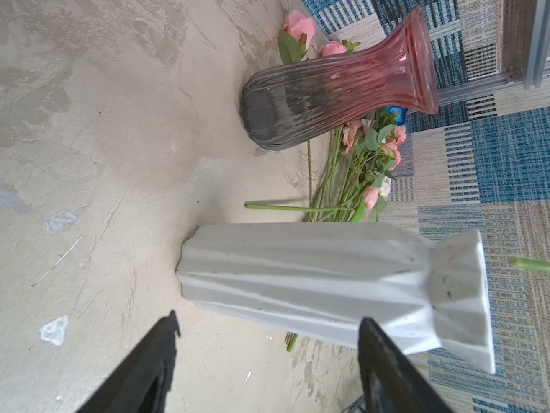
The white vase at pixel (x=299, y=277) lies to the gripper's right.
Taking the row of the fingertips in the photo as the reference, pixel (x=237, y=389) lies below it.
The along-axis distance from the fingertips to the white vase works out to 8.0 centimetres.
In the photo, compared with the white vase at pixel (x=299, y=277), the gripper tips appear lower.
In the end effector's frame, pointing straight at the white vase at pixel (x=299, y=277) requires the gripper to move down.
